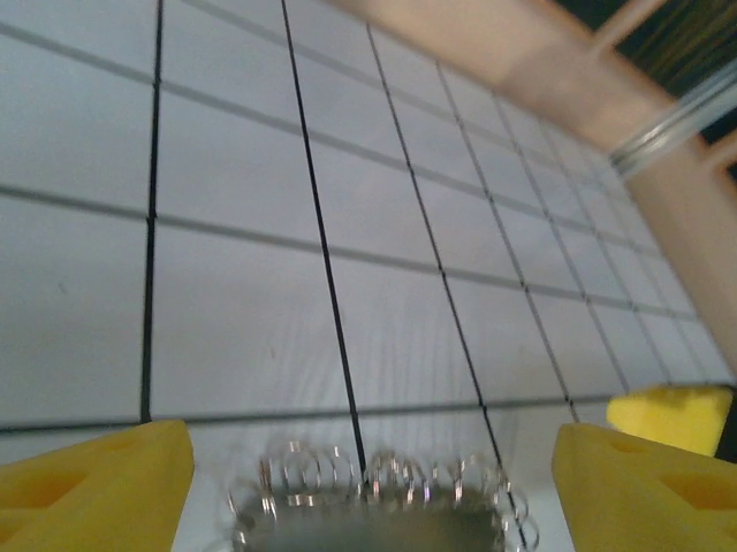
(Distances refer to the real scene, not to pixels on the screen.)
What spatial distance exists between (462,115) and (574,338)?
264 mm

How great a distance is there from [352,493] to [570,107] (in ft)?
2.172

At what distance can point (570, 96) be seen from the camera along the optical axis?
25.85 inches

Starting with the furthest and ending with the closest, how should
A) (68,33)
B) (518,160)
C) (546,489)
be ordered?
1. (518,160)
2. (546,489)
3. (68,33)

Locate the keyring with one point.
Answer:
(380,506)

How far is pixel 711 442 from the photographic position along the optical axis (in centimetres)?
25.1

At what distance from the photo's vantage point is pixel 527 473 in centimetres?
28.4

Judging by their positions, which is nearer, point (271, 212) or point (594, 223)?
point (271, 212)

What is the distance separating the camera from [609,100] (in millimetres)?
682

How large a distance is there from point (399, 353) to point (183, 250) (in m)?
0.134

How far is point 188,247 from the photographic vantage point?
8.97 inches

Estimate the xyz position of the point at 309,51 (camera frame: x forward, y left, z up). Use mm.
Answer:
(385, 49, 193)

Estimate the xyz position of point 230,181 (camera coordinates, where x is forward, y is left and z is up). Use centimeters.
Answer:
(26.5, 7.9, 5.7)

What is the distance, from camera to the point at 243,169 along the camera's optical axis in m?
0.275

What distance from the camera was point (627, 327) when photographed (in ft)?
1.552

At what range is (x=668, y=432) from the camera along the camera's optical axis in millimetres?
260

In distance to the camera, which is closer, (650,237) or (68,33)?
(68,33)

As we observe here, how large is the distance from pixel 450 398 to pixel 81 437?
0.636 feet
